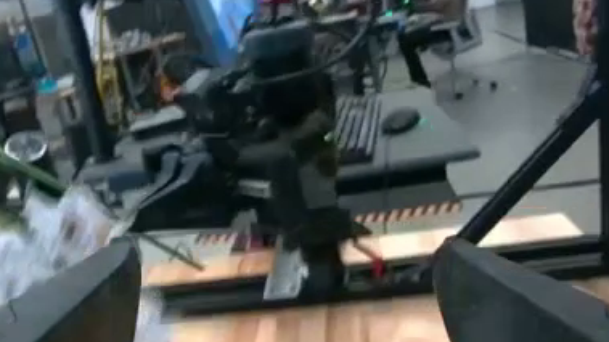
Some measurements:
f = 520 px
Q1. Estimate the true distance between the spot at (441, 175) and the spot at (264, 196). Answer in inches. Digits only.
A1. 27.2

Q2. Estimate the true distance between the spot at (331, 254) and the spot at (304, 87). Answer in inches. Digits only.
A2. 12.9

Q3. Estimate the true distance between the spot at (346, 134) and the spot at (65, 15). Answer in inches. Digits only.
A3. 24.5

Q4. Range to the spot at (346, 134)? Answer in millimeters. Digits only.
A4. 1131

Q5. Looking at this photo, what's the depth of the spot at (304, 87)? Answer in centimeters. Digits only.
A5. 43.7

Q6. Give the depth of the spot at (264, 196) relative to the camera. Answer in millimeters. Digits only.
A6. 388

